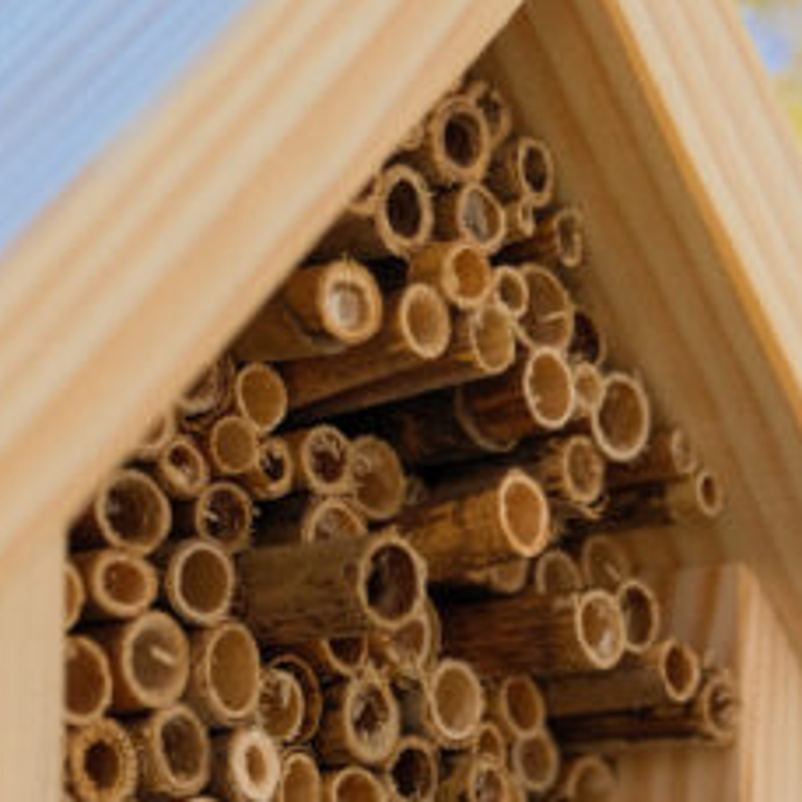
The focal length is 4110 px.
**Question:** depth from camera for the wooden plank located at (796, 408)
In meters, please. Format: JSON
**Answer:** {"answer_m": 0.506}

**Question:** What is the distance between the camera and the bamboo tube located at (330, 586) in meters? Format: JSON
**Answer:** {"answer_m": 0.486}

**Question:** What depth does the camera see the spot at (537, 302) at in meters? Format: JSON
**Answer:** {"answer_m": 0.512}

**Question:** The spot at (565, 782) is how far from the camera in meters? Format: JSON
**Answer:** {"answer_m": 0.536}

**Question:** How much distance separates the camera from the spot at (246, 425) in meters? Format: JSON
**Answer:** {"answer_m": 0.491}

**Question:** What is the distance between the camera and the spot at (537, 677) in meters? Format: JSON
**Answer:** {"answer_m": 0.528}

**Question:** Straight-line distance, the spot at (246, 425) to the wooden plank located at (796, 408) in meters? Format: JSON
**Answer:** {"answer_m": 0.069}

